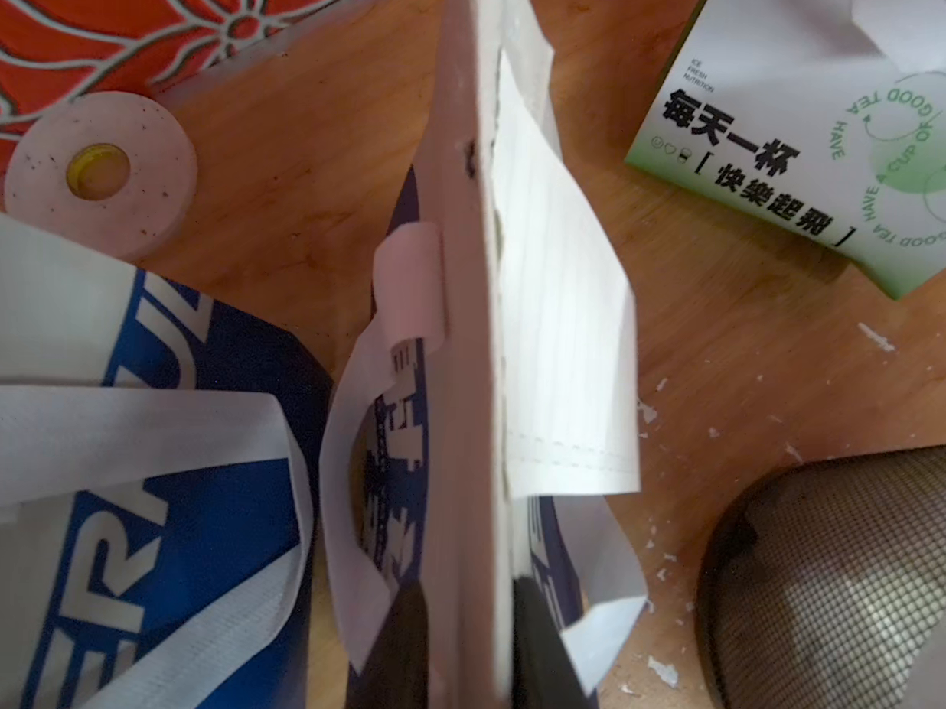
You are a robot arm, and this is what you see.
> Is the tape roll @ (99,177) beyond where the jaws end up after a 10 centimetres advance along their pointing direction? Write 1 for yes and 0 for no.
1
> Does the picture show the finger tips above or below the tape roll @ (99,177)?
The finger tips appear below the tape roll @ (99,177) in the picture.
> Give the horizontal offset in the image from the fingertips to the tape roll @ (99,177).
I'd say 25.7 centimetres left.
